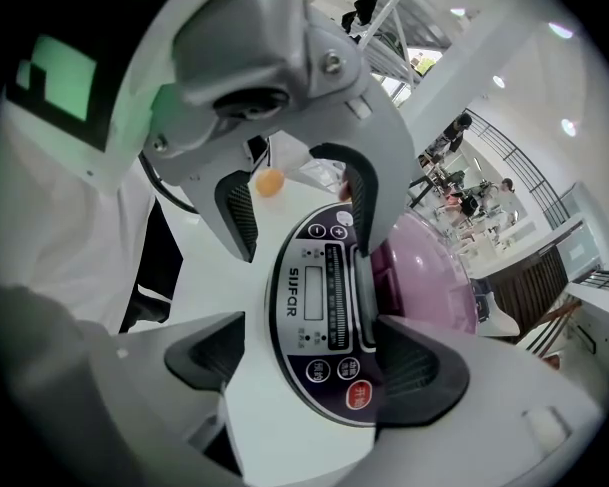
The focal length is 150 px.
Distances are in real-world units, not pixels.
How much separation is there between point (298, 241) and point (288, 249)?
1.1cm

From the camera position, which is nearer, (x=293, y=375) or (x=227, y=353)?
(x=227, y=353)

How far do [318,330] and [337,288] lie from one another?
0.033 metres

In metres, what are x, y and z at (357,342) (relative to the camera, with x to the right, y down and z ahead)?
(0.036, 0.069, 0.089)

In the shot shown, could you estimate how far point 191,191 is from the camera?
9.0cm

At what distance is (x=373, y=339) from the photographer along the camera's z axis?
0.090m

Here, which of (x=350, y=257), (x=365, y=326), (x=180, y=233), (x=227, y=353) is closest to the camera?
(x=227, y=353)

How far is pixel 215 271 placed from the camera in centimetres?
26.5

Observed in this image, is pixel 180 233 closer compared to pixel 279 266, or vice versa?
pixel 279 266

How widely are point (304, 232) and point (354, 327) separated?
0.086 m

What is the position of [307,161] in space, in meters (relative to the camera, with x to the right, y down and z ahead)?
(0.018, -0.606, 1.027)

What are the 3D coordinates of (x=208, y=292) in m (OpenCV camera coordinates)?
(-0.175, 0.089, 0.243)

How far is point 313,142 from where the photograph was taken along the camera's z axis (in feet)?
0.209

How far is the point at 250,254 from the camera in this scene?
0.439 ft

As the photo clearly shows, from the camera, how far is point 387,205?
0.090 metres

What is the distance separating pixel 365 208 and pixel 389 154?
0.038 m

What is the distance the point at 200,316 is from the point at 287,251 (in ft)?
0.743

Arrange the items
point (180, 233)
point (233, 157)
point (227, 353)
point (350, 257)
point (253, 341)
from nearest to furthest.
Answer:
point (227, 353)
point (233, 157)
point (350, 257)
point (253, 341)
point (180, 233)

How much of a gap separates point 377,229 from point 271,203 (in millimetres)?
345

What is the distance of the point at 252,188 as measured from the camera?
396 mm

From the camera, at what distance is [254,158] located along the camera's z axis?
0.265 ft

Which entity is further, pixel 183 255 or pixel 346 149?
pixel 183 255

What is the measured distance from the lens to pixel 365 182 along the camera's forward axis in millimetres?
80
